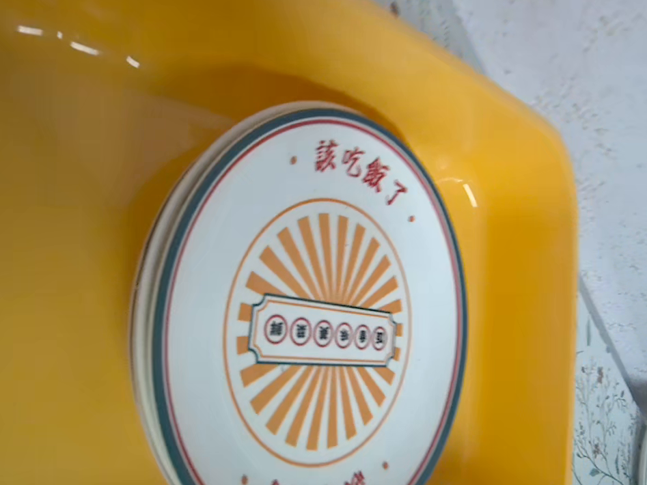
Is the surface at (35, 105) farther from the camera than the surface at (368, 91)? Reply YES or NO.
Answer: NO
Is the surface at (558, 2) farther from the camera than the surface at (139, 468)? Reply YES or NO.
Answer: YES
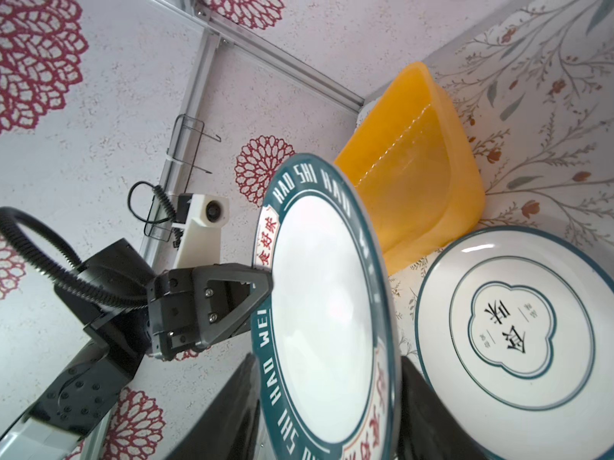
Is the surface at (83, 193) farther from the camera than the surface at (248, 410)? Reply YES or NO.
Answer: YES
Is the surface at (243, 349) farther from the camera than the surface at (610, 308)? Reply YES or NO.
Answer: YES
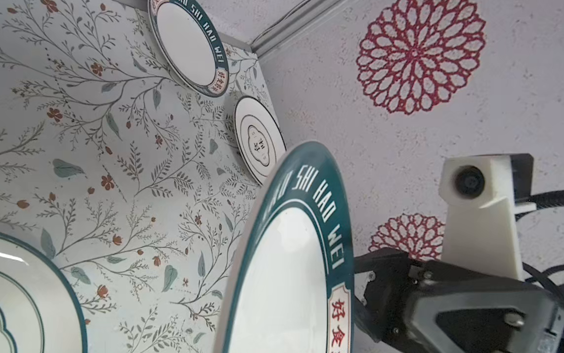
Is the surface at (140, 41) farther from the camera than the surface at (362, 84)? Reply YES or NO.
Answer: NO
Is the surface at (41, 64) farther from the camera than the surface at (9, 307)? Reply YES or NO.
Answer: YES
